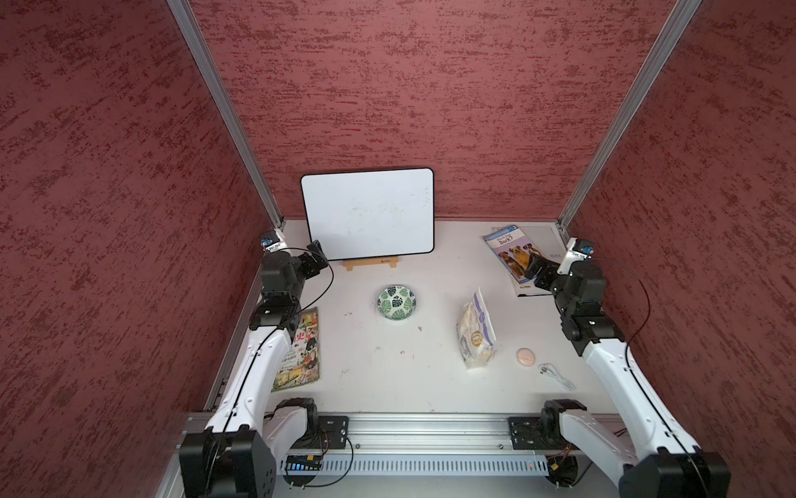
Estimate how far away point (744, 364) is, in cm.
60.2
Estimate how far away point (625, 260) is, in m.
0.926
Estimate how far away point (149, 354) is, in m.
0.654
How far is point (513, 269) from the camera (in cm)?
104.4
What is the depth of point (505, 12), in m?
0.728
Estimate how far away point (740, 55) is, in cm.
61.2
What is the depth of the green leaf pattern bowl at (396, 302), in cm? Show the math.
Physical span ≈ 12.6 cm
Edges: (376, 302), (416, 302)
Apparent span = 416 − 376 = 40 px
Focal length ≈ 300 px
Depth = focal length × physical span ÷ apparent span = 300 × 12.6 ÷ 40 = 94.5 cm
